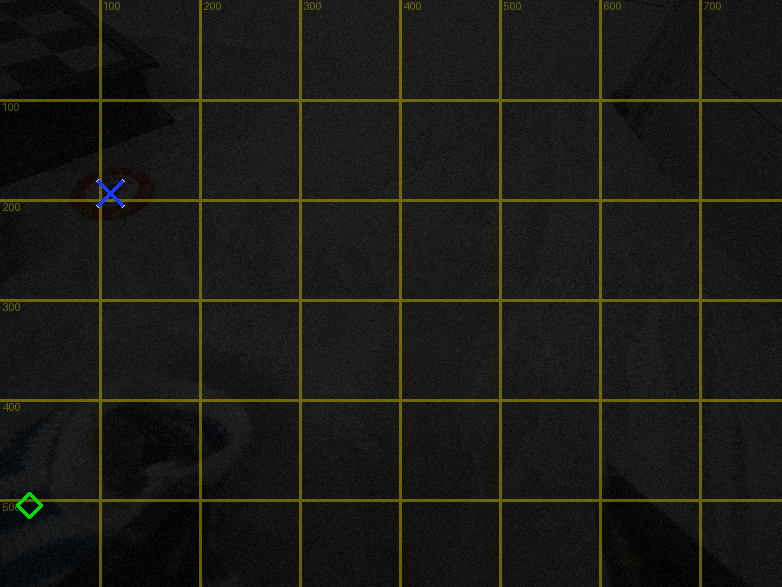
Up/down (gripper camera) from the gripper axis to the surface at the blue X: up
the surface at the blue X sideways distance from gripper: left: 15.7 cm
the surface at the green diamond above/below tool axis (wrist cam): down: 3.1 cm
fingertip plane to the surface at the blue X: 16.1 cm
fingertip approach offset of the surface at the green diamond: 2.2 cm
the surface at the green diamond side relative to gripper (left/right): left
